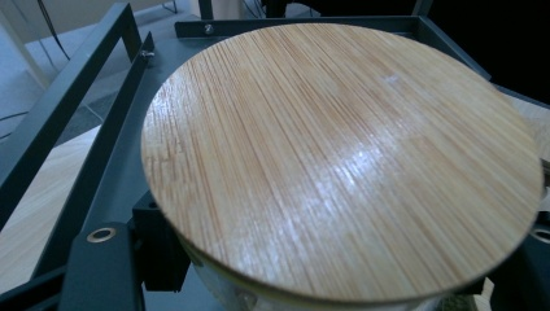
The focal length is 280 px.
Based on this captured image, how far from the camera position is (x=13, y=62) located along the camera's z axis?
5.151ft

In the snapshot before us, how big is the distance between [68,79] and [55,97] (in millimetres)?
16

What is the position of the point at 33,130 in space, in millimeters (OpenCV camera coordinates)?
(-119, -13, 138)

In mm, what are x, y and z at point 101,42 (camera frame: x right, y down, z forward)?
(-114, -75, 185)

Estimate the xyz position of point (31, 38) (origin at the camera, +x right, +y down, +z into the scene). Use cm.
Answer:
(-100.5, -48.7, 115.7)

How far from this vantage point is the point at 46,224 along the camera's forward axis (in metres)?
0.285

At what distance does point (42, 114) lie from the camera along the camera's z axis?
0.470 feet

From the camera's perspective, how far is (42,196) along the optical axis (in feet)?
1.014

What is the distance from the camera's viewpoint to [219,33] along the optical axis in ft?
0.869

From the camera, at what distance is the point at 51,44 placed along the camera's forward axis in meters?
1.450

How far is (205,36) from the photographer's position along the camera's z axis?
0.267 m

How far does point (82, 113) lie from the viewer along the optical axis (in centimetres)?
127.7

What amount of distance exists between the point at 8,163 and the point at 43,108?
3.5 cm

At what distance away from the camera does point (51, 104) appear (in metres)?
0.147
